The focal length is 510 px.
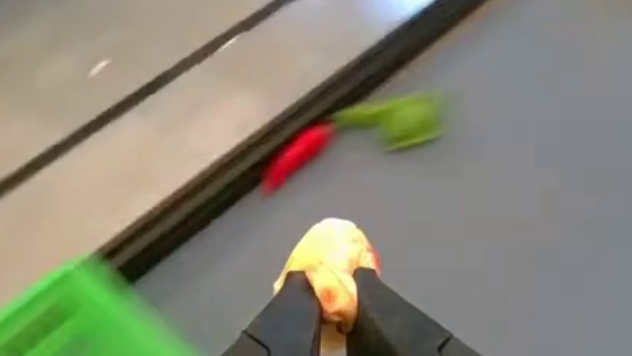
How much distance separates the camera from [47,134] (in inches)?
63.61

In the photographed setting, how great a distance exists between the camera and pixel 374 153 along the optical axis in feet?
1.033

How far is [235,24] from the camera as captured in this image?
191.7 cm

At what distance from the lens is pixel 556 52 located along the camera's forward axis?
0.357 metres

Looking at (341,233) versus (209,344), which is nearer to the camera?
(341,233)

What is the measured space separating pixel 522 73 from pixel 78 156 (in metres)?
1.477

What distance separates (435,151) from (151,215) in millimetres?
172

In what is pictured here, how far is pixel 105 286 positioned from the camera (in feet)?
0.666

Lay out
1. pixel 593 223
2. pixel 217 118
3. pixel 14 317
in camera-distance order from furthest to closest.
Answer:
1. pixel 217 118
2. pixel 593 223
3. pixel 14 317

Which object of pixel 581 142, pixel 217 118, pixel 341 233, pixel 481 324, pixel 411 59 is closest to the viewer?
pixel 341 233

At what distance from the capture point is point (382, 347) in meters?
0.074

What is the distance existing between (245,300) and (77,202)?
4.336 feet

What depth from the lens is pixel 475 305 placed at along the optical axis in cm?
24.5

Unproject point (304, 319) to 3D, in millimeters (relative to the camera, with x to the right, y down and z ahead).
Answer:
(-2, 22, 77)

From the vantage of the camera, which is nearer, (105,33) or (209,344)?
(209,344)

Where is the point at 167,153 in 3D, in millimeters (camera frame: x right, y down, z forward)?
(-449, -74, 1505)

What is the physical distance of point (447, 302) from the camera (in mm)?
248

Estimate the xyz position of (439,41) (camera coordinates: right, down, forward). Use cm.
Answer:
(9.0, -10.0, 37.9)

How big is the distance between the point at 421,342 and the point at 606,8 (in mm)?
396

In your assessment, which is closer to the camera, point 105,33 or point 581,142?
point 581,142

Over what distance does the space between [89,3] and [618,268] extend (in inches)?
91.79

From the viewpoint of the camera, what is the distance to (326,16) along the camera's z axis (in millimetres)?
1878

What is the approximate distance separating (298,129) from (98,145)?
141.6cm
